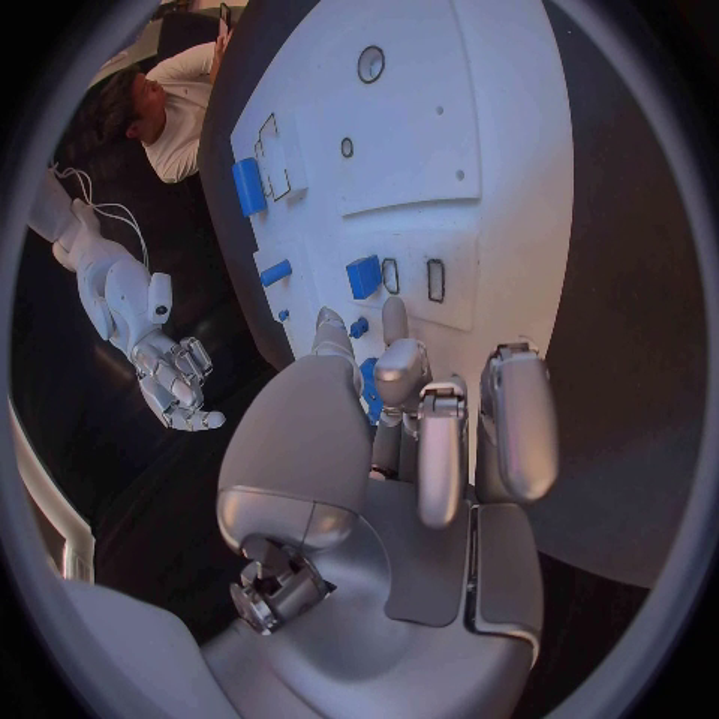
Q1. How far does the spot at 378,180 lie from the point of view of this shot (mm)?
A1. 119mm.

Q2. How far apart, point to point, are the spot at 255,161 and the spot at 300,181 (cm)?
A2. 9.6cm.

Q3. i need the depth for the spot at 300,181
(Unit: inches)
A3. 6.3in.

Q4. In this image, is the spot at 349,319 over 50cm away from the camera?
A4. Nope.

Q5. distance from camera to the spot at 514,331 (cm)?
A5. 11.5cm.

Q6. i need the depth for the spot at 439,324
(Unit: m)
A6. 0.154m.

